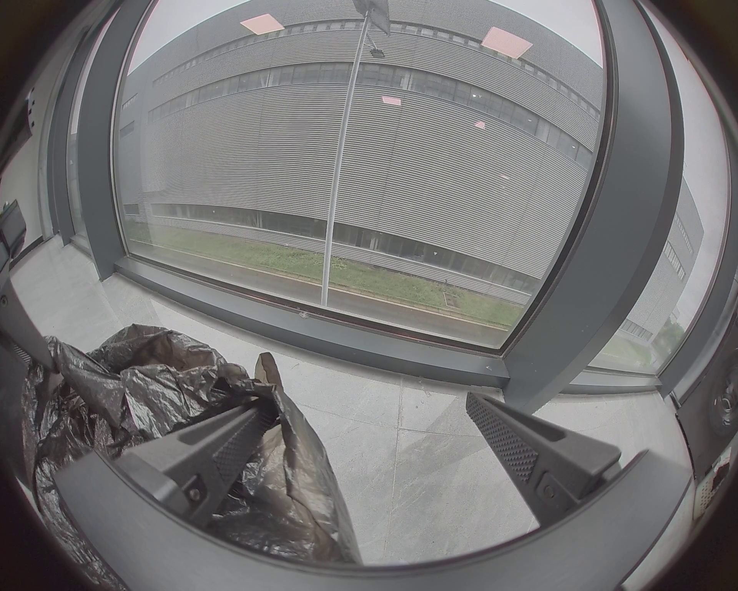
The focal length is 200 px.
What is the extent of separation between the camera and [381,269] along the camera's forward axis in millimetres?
397

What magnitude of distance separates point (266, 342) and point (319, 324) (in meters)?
0.13

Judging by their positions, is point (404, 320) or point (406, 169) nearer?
point (406, 169)

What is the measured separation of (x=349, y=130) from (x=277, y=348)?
445 millimetres

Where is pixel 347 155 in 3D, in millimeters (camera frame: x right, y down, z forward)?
(-35, -241, 299)

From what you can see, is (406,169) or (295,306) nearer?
(406,169)

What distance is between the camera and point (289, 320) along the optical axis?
417mm

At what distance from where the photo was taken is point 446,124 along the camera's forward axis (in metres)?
0.24

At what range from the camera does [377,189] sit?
0.32 m

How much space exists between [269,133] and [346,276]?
326 millimetres

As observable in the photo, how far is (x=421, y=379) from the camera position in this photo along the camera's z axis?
40.0 centimetres

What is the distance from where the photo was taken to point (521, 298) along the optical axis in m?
0.37

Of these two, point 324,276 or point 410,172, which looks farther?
point 324,276

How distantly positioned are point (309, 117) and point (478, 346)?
600 millimetres

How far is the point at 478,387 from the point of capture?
1.314 ft

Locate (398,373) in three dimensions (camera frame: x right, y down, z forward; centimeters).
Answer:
(6.7, 16.7, 40.6)

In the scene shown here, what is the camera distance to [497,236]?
322 mm

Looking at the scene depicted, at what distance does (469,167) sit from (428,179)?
7.5 centimetres

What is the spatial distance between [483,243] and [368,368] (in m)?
0.34

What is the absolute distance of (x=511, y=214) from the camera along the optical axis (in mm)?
296

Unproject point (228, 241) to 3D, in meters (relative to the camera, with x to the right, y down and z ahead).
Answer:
(-0.337, -0.131, 0.416)
